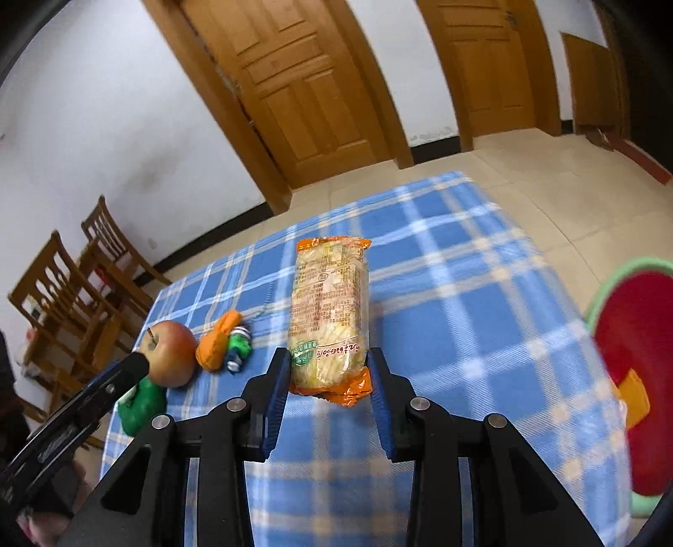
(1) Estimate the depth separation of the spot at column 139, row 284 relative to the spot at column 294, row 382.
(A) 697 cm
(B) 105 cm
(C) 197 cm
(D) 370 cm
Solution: (C) 197 cm
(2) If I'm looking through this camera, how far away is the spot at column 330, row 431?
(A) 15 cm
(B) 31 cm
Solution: (A) 15 cm
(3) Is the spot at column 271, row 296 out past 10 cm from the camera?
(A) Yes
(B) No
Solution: (A) Yes
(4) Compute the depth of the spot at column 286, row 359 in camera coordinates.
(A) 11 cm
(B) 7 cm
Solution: (A) 11 cm
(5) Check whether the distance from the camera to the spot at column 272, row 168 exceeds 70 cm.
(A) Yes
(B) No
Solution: (A) Yes
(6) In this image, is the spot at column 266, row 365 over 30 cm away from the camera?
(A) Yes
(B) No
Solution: (B) No
